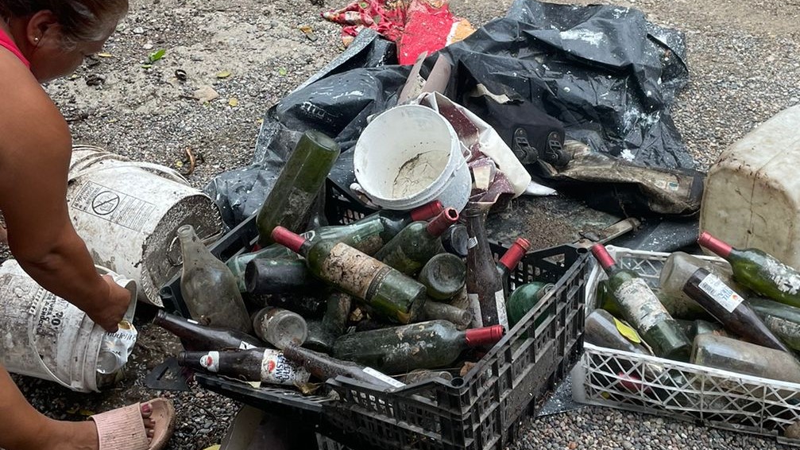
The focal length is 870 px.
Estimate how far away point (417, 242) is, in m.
2.838
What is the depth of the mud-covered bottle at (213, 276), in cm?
269.7
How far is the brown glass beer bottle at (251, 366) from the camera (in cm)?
247.5
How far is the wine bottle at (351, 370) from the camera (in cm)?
244.5
